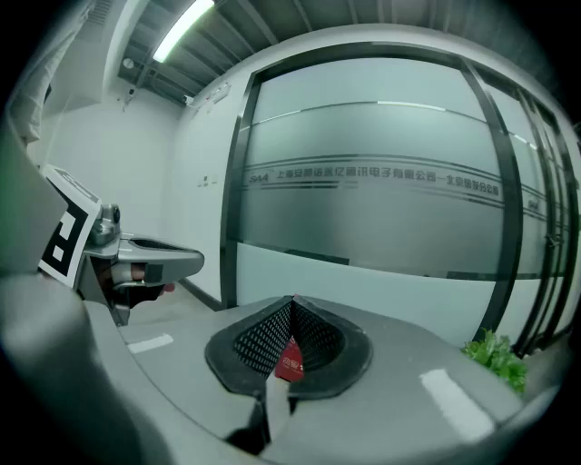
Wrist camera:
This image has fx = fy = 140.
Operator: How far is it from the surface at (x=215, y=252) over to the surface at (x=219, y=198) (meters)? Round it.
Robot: That's roughly 0.49 m.
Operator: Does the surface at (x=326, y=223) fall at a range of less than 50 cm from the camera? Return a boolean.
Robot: False
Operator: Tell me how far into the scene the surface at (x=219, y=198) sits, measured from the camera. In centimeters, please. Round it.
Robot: It's about 111 cm away.
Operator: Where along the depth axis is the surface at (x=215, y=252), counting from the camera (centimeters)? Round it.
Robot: It's roughly 115 cm from the lens.
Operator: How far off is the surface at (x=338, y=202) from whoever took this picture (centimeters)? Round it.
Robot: It's 76 cm away.
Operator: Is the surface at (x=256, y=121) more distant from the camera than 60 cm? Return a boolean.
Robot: True
